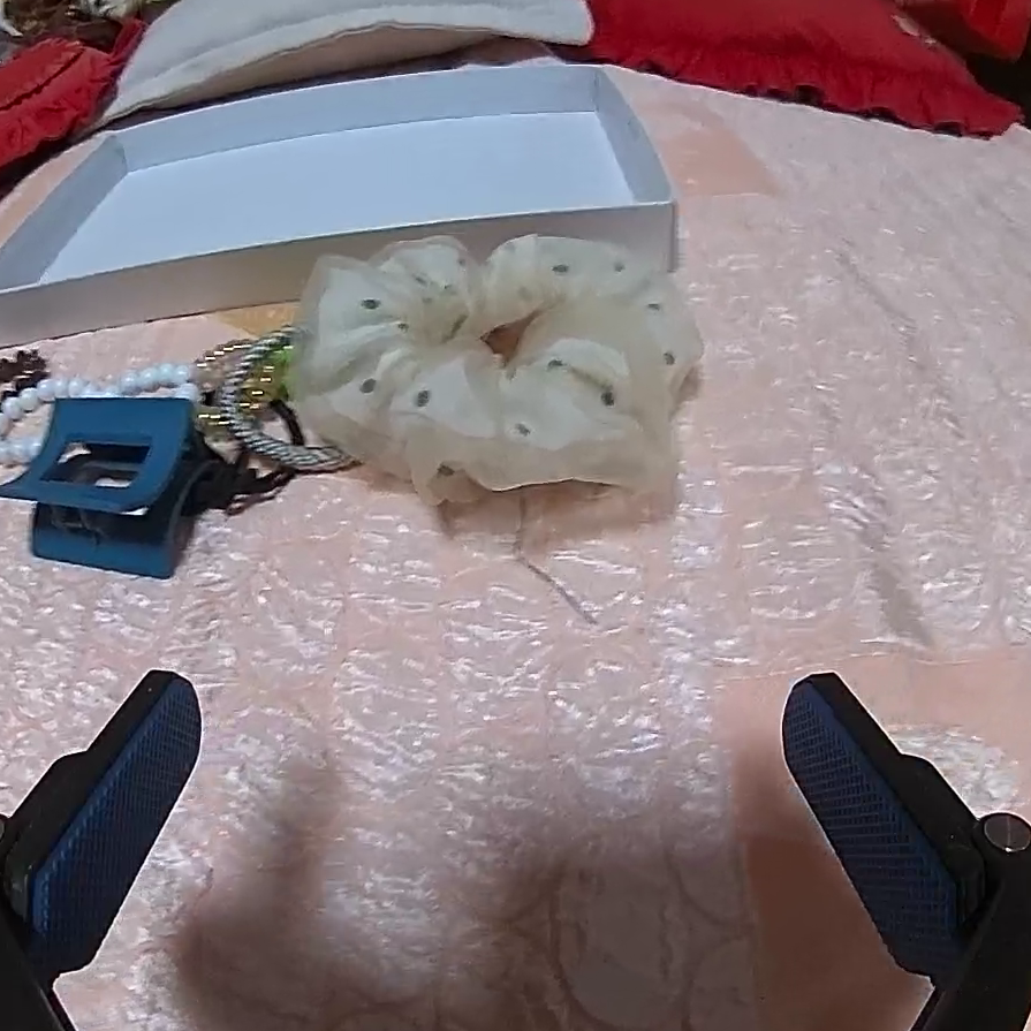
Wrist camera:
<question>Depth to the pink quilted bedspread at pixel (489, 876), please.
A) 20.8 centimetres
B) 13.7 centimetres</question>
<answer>B</answer>
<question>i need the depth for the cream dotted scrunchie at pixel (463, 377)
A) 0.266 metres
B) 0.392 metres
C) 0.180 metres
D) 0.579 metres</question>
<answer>C</answer>
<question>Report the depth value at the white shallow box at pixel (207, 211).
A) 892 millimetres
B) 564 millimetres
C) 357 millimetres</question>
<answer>C</answer>
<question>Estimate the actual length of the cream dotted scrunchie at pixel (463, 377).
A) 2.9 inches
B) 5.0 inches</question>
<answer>B</answer>
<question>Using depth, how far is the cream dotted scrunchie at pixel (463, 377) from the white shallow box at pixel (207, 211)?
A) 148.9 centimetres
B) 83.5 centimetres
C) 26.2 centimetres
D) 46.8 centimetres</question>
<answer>C</answer>
